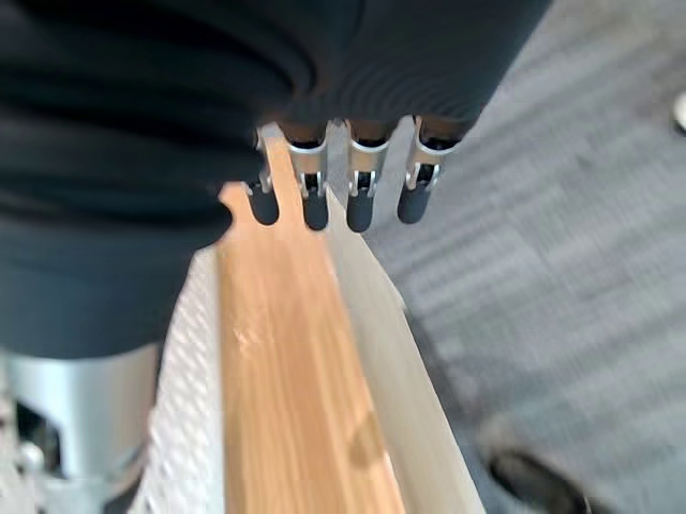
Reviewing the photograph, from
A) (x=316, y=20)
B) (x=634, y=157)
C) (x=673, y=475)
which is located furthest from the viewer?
(x=634, y=157)

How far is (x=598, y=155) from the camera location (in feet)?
2.17

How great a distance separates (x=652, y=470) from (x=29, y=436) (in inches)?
27.86

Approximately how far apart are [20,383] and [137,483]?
50 millimetres

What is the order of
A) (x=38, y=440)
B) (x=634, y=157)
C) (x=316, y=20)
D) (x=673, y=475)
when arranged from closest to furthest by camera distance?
1. (x=316, y=20)
2. (x=38, y=440)
3. (x=673, y=475)
4. (x=634, y=157)

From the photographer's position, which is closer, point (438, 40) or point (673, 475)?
point (438, 40)

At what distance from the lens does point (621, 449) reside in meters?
0.50

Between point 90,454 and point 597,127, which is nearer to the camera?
point 90,454

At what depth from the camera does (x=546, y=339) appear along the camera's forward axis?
0.58m

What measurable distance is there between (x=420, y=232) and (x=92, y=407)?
0.75m

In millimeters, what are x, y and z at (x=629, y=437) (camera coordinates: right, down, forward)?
(448, 243, 497)

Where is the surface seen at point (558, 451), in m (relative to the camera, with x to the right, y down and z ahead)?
(0.361, 0.277, 0.527)

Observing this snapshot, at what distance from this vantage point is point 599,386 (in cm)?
53.2

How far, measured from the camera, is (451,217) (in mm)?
747

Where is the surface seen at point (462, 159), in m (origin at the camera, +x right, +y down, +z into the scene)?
(0.318, -0.268, 0.794)

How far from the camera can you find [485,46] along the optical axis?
64 mm

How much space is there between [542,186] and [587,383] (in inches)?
15.04

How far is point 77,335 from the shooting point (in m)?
0.06

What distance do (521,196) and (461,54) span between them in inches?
29.35

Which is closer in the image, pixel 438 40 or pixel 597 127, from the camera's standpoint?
pixel 438 40

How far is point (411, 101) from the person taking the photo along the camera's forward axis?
7.7cm

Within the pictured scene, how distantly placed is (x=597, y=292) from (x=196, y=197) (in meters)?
0.71

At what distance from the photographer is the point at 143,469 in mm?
98
